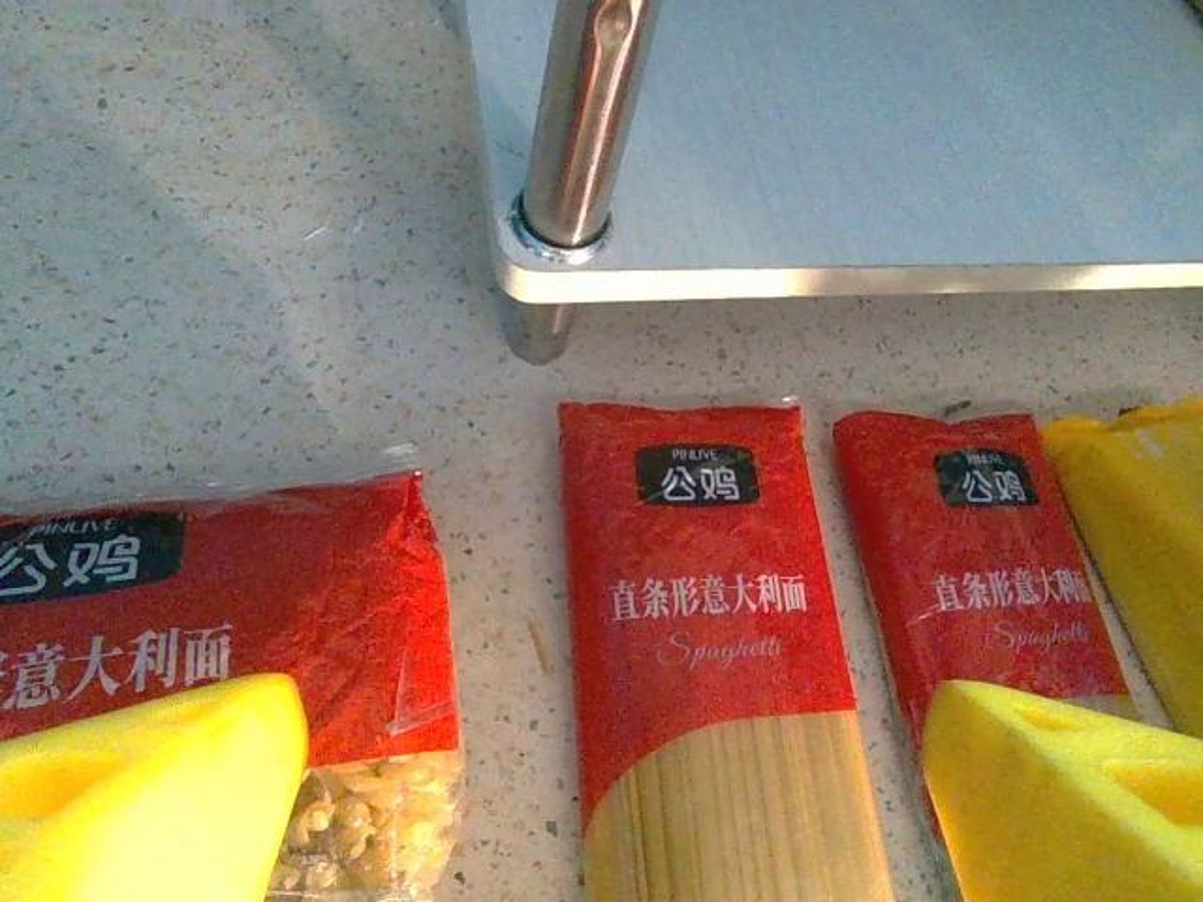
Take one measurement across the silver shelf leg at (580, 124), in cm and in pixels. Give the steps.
Physical span ≈ 2.3 cm
Endpoints: (537, 115), (627, 135)
Span in the image = √((627 − 537)² + (135 − 115)²) = 92 px
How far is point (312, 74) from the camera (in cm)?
30.4
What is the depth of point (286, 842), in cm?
15.8
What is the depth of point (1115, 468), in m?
0.27
